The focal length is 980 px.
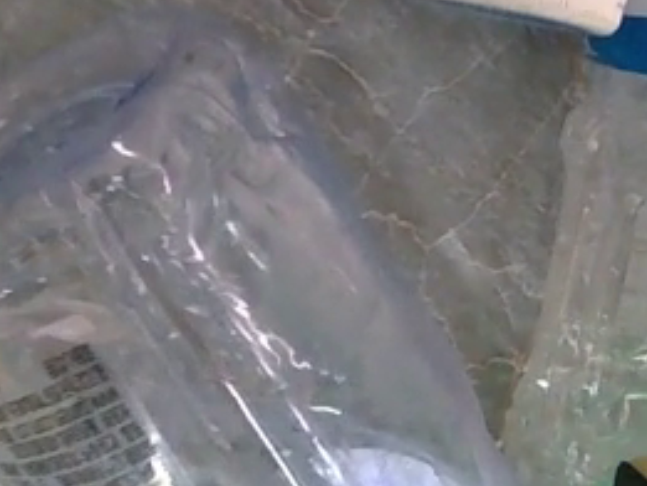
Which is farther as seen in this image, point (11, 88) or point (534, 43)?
point (534, 43)

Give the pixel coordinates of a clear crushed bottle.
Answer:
(189, 474)

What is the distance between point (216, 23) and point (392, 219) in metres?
0.05

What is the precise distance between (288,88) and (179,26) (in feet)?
0.07

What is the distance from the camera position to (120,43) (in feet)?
0.43

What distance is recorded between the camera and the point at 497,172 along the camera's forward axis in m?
0.17

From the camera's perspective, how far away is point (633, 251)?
0.14 metres

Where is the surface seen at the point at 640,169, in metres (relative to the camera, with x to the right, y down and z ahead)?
(0.044, -0.010, 0.138)

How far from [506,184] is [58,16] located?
0.277 feet

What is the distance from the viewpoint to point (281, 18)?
0.470 feet

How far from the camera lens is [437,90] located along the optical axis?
16.1 centimetres

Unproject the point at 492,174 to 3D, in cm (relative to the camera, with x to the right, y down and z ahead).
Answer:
(2.9, -1.2, 17.1)

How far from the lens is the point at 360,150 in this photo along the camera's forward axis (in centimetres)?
15.7

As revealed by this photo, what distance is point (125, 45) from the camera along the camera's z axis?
131 mm

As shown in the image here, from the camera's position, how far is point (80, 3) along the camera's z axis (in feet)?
0.42
